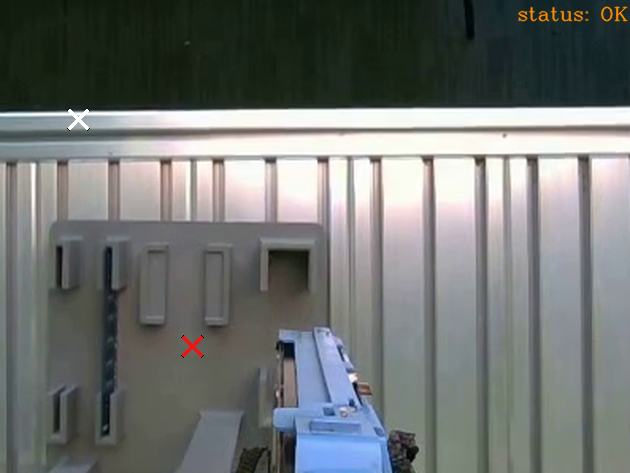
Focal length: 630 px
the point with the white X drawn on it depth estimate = 46.2 centimetres
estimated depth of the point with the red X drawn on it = 46.1 centimetres
